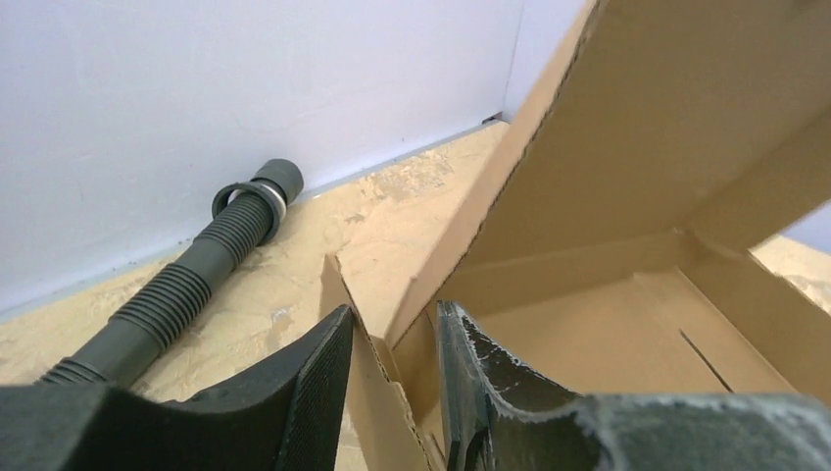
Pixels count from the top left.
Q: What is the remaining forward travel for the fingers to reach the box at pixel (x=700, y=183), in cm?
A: 13.9
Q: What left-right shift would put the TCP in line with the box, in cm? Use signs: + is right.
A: +20.0
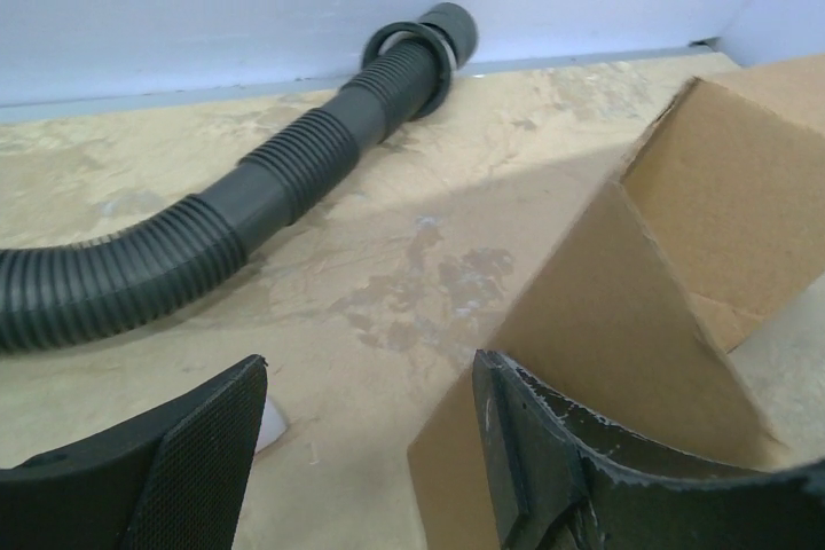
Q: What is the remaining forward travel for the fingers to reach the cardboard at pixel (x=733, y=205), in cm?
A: 2.1
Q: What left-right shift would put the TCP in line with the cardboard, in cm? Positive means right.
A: +9.7
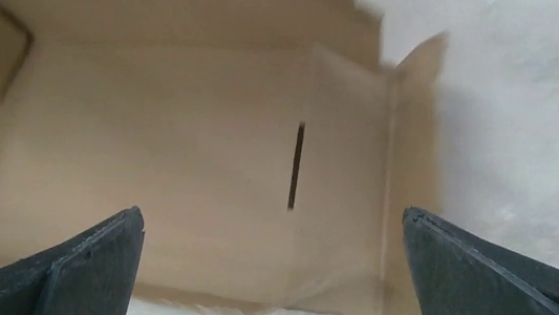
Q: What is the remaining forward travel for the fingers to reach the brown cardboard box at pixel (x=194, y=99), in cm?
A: 18.7
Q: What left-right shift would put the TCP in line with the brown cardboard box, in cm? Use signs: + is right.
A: -6.6
